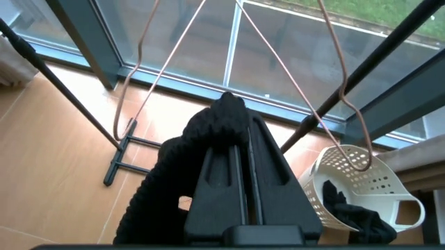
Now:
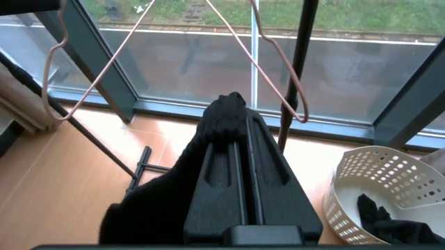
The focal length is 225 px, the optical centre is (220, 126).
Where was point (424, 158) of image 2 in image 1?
[381, 155]
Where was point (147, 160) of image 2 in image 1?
[132, 132]
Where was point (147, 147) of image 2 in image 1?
[132, 119]
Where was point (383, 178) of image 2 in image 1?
[347, 169]
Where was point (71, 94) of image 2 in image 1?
[42, 48]
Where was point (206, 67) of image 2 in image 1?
[205, 46]
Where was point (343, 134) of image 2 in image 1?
[320, 126]
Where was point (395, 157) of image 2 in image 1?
[362, 156]
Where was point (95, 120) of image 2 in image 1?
[72, 82]
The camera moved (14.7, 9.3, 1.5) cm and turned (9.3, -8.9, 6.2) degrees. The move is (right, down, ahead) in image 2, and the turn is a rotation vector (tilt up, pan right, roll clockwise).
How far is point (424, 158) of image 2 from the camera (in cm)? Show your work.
Same point in image 1: (381, 155)
Lens distortion: small
Corrected for the turn = (381, 155) rotated by (-9.3, 8.9, -6.2) degrees = (452, 177)
Shift in x = 452 - 424 = 28 px
Pixels from centre = 452 - 220 = 232 px
Depth = (focal length · move right - pixels from centre · move ahead) / shift = (225 · 14.7 - 232 · 1.5) / 28 = (3307.5 - 348) / 28 = 2959.5 / 28 = 105.7 cm
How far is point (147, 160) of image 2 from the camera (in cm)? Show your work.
Same point in image 1: (132, 132)
Lens distortion: small
Corrected for the turn = (132, 132) rotated by (-9.3, 8.9, -6.2) degrees = (172, 175)
Shift in x = 172 - 147 = 25 px
Pixels from centre = 172 - 220 = -48 px
Depth = (focal length · move right - pixels from centre · move ahead) / shift = (225 · 14.7 - (-48) · 1.5) / 25 = (3307.5 - (-72)) / 25 = 3379.5 / 25 = 135.2 cm
